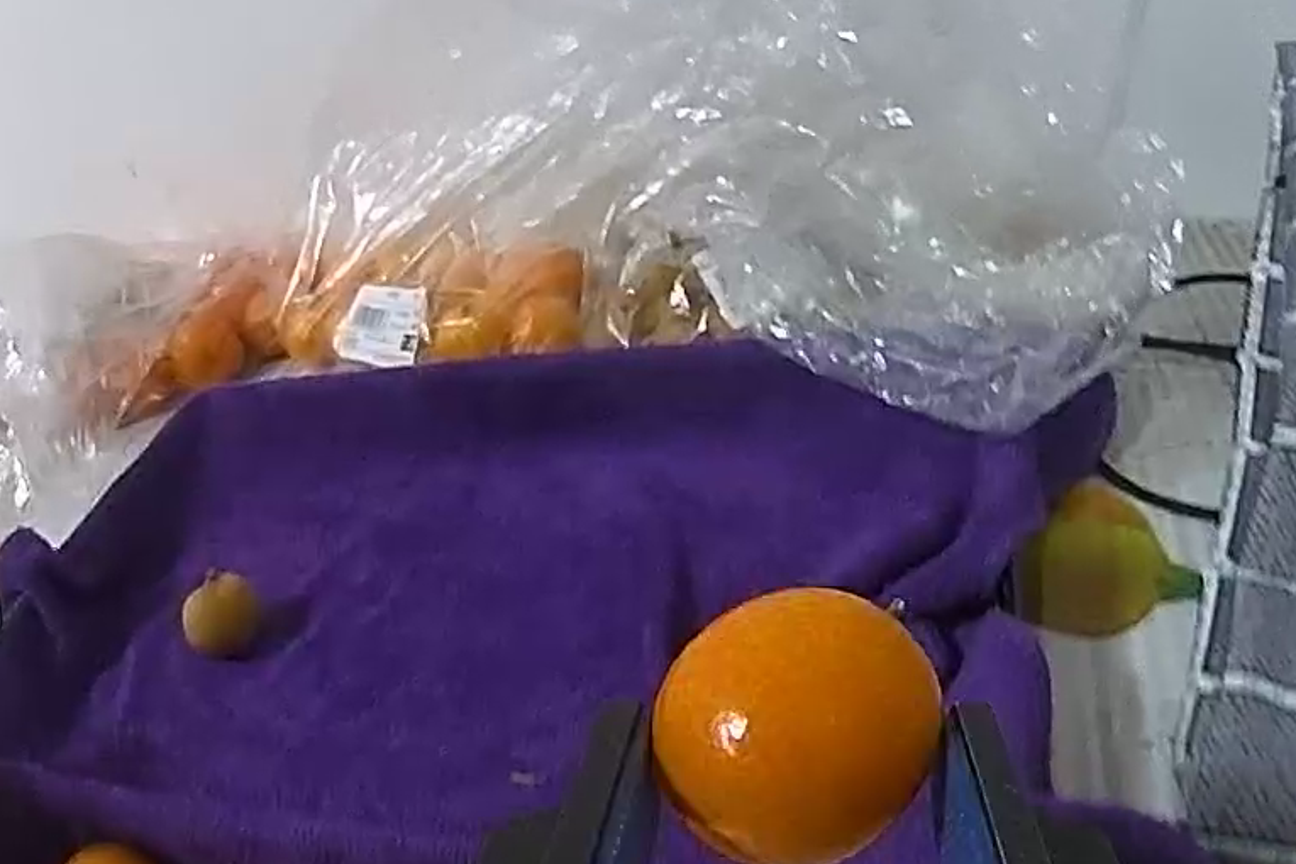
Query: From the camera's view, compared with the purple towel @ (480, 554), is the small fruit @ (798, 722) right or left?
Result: right
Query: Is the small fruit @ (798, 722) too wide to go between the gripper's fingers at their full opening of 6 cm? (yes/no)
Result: no
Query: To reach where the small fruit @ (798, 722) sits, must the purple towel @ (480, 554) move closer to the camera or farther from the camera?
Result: closer
